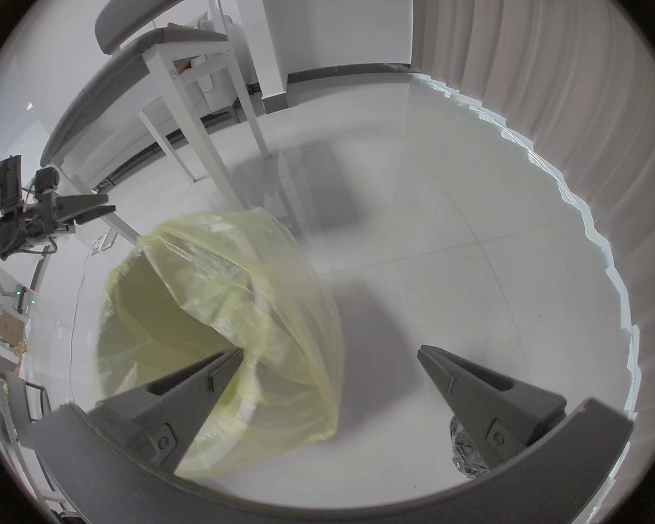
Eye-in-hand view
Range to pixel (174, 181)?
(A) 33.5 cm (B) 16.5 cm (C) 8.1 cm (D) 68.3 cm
(D)

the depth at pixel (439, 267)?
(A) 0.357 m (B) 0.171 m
(A)

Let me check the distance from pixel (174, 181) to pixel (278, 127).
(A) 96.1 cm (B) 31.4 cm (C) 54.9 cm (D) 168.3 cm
(C)

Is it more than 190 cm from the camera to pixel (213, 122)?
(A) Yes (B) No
(B)

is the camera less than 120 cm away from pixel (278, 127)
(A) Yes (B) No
(A)

